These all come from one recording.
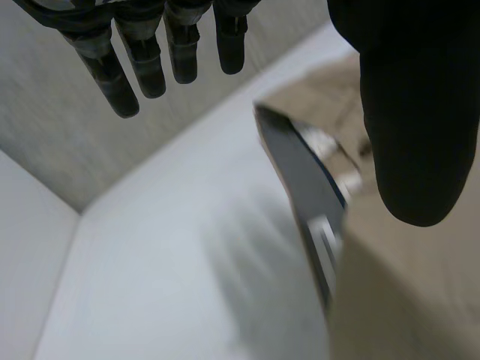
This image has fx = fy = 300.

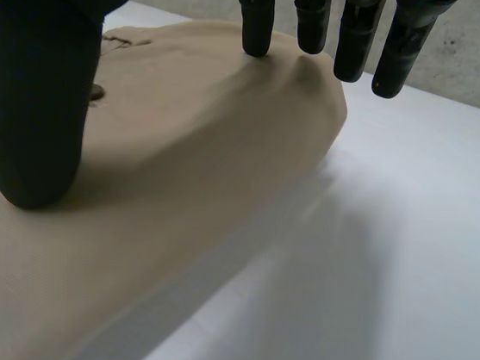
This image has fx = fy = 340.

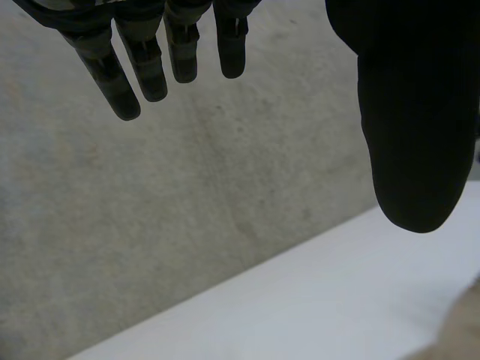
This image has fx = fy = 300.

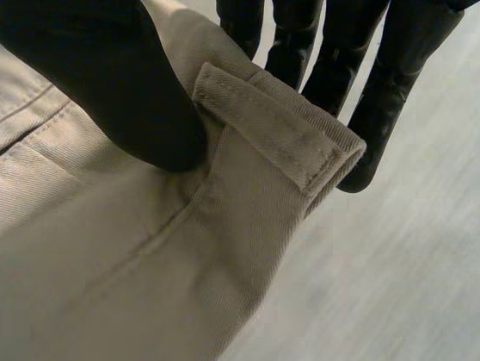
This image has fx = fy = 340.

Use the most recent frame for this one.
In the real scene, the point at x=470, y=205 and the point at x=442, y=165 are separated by 6.7 cm, point to point.
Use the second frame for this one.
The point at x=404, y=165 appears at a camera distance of 34.4 cm.
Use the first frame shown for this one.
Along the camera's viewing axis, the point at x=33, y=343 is 37.3 cm out.
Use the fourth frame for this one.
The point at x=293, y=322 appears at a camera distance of 47.6 cm.
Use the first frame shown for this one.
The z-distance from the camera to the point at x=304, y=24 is 71.2 cm.
